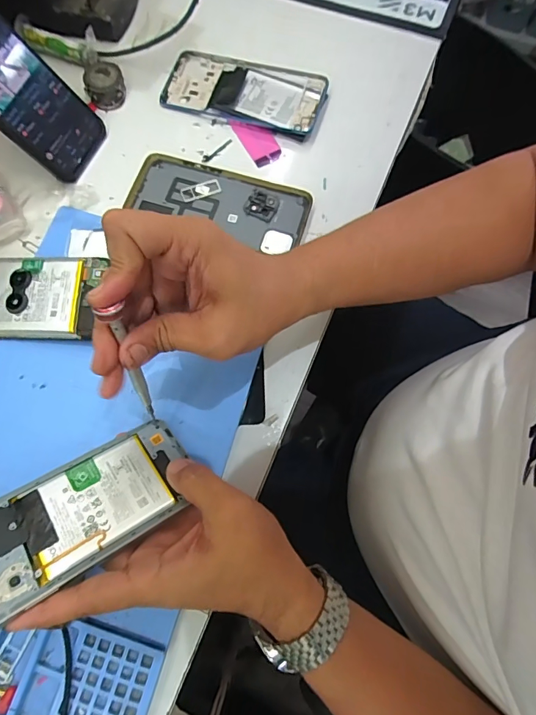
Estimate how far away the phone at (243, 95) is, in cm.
43.0
